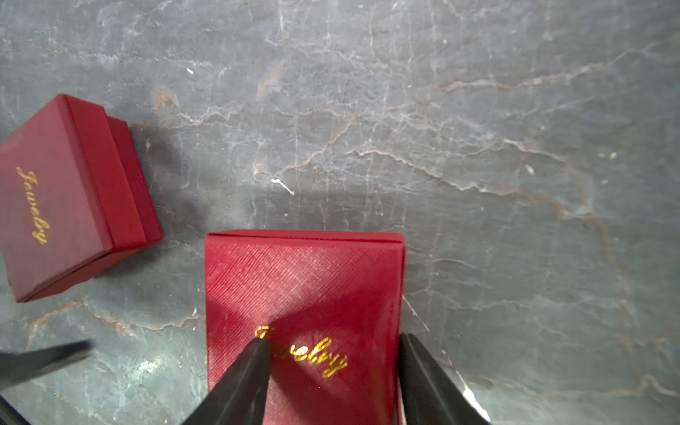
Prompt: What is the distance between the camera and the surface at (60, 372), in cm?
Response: 18.6 cm

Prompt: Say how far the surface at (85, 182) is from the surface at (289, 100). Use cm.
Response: 11.3 cm

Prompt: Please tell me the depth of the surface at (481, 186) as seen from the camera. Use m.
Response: 0.106 m

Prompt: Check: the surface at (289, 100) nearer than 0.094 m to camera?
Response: No

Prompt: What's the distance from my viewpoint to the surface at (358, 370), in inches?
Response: 3.3 in

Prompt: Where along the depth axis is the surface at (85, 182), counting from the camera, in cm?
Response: 12.3 cm

